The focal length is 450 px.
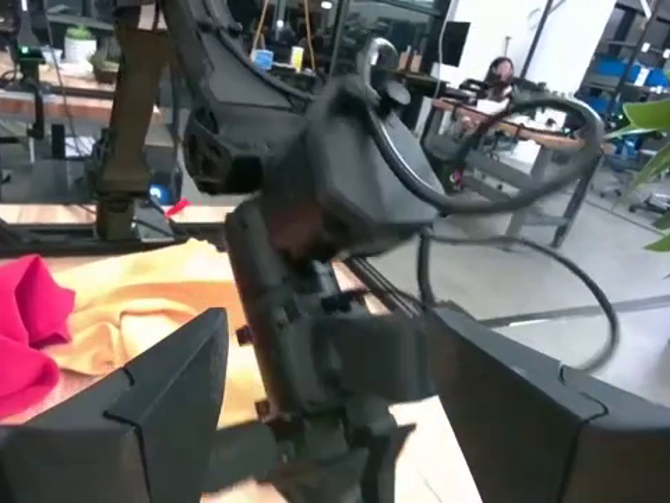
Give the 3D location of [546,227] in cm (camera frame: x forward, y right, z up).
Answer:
(394.9, 175.8, 20.5)

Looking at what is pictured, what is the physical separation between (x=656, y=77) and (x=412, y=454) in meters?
5.50

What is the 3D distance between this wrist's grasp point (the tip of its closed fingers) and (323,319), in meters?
0.10

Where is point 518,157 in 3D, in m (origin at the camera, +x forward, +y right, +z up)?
(3.551, 1.379, 0.713)

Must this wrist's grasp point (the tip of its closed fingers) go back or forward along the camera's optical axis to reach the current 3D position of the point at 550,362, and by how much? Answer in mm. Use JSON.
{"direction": "back", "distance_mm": 29}

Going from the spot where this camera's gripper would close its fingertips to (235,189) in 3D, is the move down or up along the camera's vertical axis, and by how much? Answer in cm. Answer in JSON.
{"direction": "up", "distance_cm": 5.1}

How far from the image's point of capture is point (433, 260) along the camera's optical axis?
3092 millimetres

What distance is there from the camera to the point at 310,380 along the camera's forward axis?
0.20m

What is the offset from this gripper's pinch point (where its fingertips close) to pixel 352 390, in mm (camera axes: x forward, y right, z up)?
(94, 6, -44)

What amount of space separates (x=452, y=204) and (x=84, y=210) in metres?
0.73

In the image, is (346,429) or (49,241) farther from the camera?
(49,241)

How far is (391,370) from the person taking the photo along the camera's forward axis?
0.20 m

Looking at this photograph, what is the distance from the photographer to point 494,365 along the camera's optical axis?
0.265ft

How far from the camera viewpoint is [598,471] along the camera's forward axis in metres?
0.06

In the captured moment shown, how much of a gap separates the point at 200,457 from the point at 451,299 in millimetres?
2671

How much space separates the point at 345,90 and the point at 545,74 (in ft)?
17.44

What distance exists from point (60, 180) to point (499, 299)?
2569 millimetres

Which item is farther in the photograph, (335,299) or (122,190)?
(122,190)

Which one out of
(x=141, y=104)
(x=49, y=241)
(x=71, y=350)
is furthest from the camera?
(x=49, y=241)

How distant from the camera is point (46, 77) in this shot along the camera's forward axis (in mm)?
1581

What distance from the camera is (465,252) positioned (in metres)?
3.34

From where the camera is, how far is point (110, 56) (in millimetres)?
1938

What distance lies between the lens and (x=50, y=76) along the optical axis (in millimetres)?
1614

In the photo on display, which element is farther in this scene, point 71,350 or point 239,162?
point 71,350

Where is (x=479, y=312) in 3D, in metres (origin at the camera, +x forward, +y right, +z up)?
(2.607, 0.798, -0.338)

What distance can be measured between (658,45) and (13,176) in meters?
5.60

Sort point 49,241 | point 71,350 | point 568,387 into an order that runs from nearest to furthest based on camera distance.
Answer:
point 568,387 → point 71,350 → point 49,241
